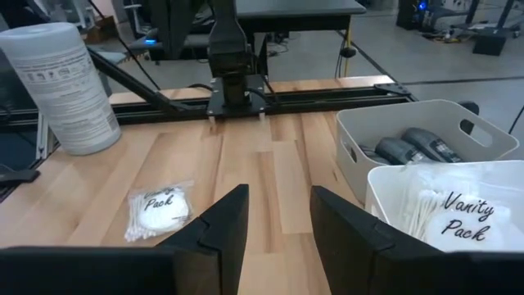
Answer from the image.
Q: Which way should the camera pan to push the white bin at (366, 124) out of the frame as quickly as possible: right or left?
A: left
Q: Which side of the gripper, left or right, faces away from the white packet at (160, 211) in the camera image?
A: right
